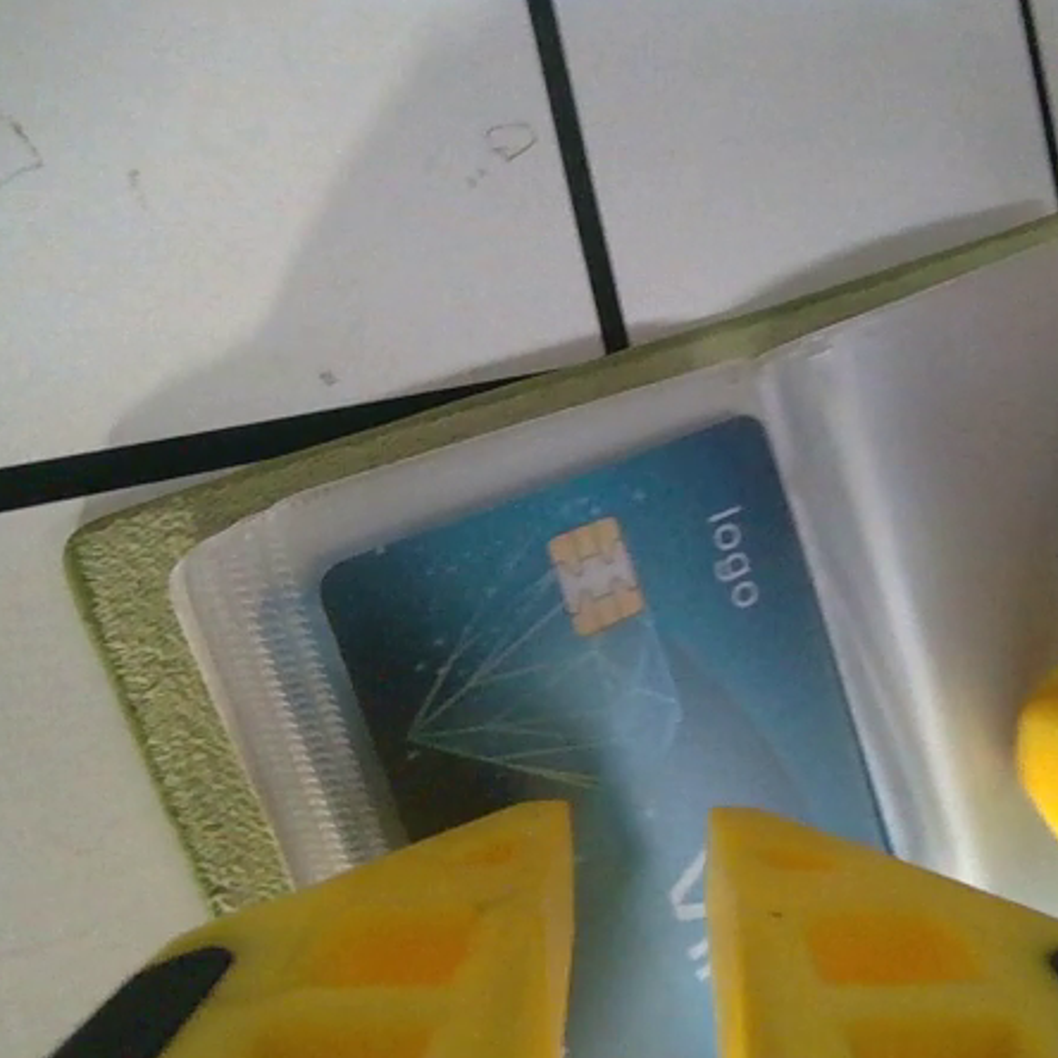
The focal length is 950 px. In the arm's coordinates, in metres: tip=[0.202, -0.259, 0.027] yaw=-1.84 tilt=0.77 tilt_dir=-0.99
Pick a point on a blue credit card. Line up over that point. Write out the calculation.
Blue credit card: pixel (580, 646)
Where the gripper would land: (603, 837)
Gap right in the image ~ -0.002 m
Gap up in the image ~ 0.020 m
Image right, in the arm's axes = (cos(yaw), sin(yaw)) = (cos(-1.84), sin(-1.84)) = (-0.266, -0.964)
Image up, in the arm's axes = (-sin(yaw), cos(yaw)) = (0.964, -0.266)
Move = gap right * image right + gap up * image up = -0.002 * (-0.266, -0.964) + 0.020 * (0.964, -0.266) = (0.020, -0.003) m
Target = tip + move = (0.202, -0.259) + (0.020, -0.003) = (0.222, -0.262) m
Distance to move = sqrt(0.020**2 + (-0.003)**2) = 0.02022 m
Lined up before the move (within 0.02 m)? 0.02022 >= 0.02, so no
